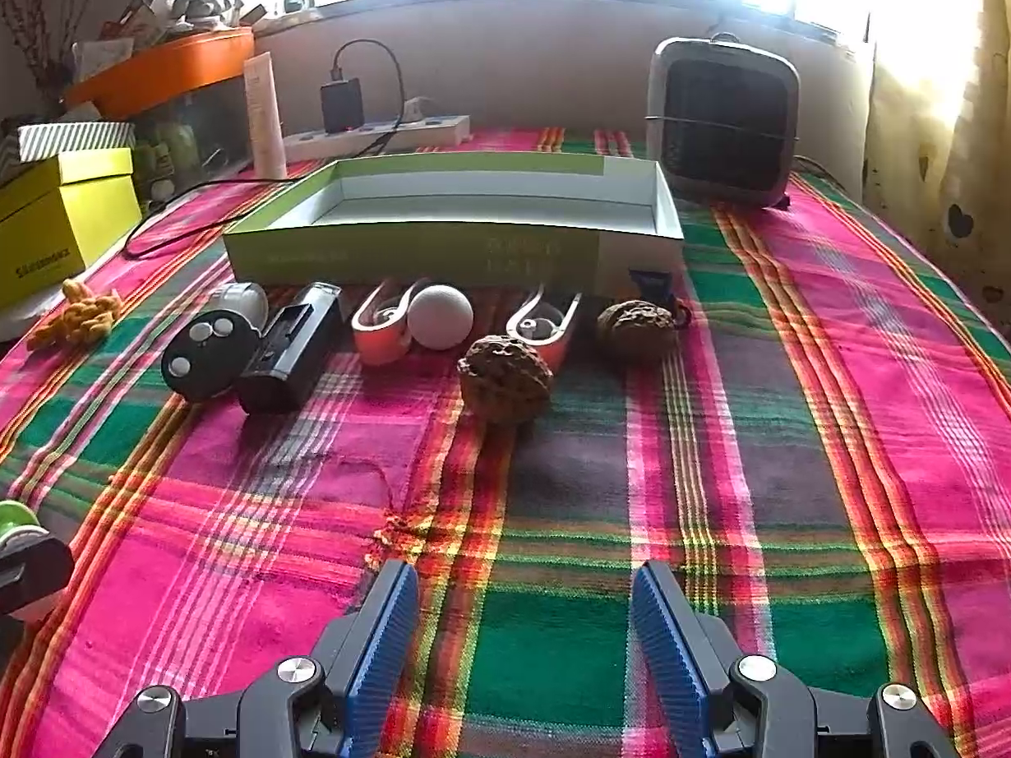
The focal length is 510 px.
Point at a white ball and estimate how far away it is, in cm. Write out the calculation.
Position in the image: (440, 316)
Edges: (407, 317), (473, 317)
Size in the image = 473 − 407 = 66 px
Actual size ≈ 2.6 cm
Distance from the camera = focal length × actual size / size in the image = 510 × 2.6 / 66 = 20.1 cm
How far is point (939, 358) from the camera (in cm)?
20.3
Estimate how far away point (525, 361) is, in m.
0.153
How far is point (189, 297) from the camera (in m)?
0.254
